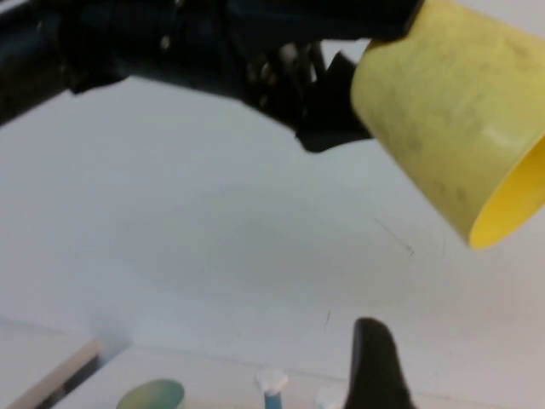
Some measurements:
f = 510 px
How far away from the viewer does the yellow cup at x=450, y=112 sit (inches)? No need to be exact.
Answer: approx. 7 inches
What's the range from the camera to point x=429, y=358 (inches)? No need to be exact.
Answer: approx. 26 inches
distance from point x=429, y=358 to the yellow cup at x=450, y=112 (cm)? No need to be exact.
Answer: approx. 56 centimeters
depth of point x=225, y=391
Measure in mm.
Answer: approx. 722 millimeters
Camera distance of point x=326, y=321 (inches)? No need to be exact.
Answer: approx. 28 inches
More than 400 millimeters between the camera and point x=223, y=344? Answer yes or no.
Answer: yes
